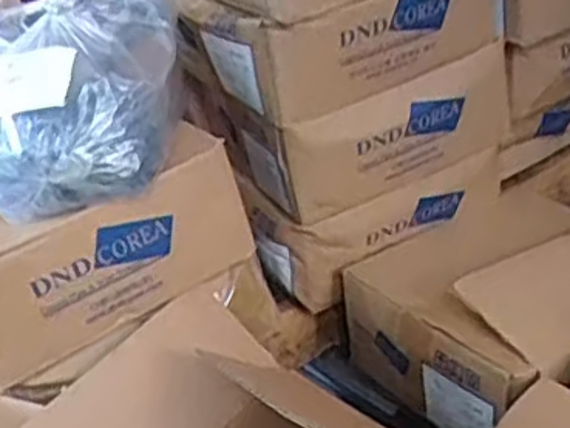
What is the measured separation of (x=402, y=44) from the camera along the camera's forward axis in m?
1.016

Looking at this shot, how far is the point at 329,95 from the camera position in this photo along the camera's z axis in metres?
1.007

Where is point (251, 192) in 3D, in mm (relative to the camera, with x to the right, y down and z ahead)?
(-45, -29, 1180)

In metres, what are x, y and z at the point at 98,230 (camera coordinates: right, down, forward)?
(-0.187, 0.017, 0.897)

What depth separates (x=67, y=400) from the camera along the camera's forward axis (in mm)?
894

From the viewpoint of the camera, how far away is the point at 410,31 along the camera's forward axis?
1014 millimetres

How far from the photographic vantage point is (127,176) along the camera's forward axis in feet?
2.864

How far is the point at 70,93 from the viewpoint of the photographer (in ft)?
2.800

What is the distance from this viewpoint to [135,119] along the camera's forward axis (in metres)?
0.877

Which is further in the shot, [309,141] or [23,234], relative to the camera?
[309,141]

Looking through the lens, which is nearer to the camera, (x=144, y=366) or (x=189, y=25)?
(x=144, y=366)

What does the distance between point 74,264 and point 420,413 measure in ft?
1.447

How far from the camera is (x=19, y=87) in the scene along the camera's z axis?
2.818ft

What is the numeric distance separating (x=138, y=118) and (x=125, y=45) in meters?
0.080

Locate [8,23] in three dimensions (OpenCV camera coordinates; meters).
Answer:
(-0.297, -0.204, 0.963)

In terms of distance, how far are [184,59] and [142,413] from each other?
479 millimetres

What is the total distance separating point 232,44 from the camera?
3.294 feet

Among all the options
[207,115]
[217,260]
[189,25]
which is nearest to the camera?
[217,260]

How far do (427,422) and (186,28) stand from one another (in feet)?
1.840

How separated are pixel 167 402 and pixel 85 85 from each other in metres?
0.335

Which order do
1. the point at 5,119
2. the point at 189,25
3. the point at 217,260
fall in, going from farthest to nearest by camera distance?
the point at 189,25 > the point at 217,260 > the point at 5,119

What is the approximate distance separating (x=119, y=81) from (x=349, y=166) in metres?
0.303

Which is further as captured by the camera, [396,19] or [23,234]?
[396,19]
